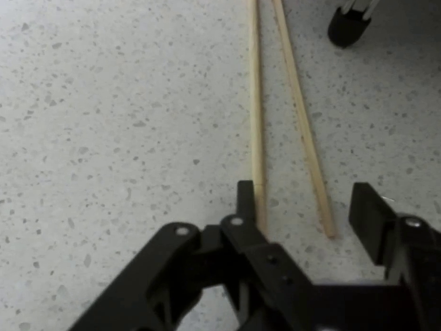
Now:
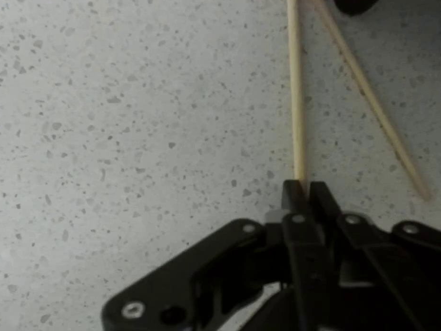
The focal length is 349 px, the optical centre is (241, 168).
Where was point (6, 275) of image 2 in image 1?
[18, 312]
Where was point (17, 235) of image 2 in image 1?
[35, 264]
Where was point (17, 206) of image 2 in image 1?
[37, 232]
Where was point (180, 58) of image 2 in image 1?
[199, 87]
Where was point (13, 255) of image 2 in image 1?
[28, 286]
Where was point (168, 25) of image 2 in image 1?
[187, 62]
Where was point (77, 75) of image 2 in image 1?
[104, 105]
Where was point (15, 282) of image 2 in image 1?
[28, 318]
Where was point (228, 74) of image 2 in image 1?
[244, 97]
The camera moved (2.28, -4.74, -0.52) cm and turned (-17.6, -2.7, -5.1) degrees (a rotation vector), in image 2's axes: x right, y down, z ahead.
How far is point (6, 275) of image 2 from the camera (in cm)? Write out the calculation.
Same point in image 1: (18, 312)
Lens distortion: small
With the camera's turn undone = (18, 312) rotated by (17.6, 2.7, 5.1) degrees = (48, 178)
Shift in y = 178 - 275 = -97 px
Pixels from centre = 178 - 168 = 10 px
Depth = (focal length * move down - pixels from centre * move ahead) / shift = (349 * (-4.74) - 10 * (-0.52)) / (-97) = (-1654.26 - (-5.2)) / (-97) = -1649.06 / (-97) = 17.0 cm
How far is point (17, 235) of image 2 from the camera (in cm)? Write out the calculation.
Same point in image 1: (35, 264)
Lens distortion: small
With the camera's turn undone = (35, 264) rotated by (17.6, 2.7, 5.1) degrees = (59, 137)
Shift in y = 137 - 235 = -98 px
Pixels from centre = 137 - 168 = -31 px
Depth = (focal length * move down - pixels from centre * move ahead) / shift = (349 * (-4.74) - (-31) * (-0.52)) / (-98) = (-1654.26 - 16.12) / (-98) = -1670.38 / (-98) = 17.0 cm
